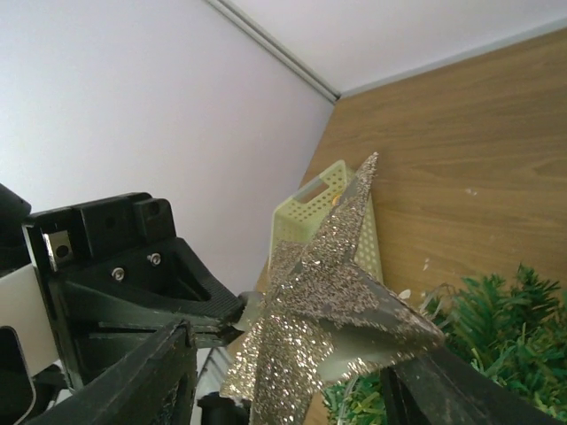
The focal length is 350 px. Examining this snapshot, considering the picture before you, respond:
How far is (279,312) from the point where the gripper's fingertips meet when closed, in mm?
12

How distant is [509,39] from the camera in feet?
1.820

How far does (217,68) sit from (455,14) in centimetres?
50.2

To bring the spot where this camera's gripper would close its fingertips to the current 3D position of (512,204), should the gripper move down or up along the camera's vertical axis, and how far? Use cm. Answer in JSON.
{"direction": "up", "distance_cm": 4.4}

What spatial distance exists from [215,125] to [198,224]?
0.781ft

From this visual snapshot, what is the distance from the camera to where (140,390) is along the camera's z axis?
0.207ft

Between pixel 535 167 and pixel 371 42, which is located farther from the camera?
pixel 371 42

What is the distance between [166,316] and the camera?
0.141 metres

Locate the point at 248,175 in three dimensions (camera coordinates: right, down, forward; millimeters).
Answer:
(-91, -96, 873)

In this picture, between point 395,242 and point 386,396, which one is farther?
point 395,242

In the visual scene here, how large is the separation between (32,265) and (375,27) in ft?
2.322

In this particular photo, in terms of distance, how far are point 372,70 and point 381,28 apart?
134 mm

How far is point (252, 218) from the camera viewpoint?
88.9 centimetres

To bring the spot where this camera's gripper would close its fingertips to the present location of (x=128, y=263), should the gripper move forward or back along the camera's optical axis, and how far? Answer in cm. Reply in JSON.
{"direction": "forward", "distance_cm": 7.5}

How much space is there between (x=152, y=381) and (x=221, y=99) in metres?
0.819

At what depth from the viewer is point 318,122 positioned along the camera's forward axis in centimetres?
96.0

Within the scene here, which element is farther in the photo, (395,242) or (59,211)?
(395,242)

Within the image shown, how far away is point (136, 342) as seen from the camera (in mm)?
148

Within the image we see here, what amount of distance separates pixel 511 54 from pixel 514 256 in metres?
0.336

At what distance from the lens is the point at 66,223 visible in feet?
0.551

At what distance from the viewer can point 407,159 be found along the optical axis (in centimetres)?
61.7

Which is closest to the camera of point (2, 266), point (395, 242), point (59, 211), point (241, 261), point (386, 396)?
point (386, 396)

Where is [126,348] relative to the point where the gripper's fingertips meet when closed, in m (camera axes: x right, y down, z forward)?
(-0.071, 0.027, 0.056)

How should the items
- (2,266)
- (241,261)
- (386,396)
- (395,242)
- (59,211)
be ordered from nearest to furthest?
1. (386,396)
2. (59,211)
3. (2,266)
4. (395,242)
5. (241,261)

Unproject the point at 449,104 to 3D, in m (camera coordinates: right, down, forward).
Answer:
(0.284, -0.189, 0.593)

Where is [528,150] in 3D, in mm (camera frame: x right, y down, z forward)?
(317, -82, 446)

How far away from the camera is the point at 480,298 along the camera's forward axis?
238 millimetres
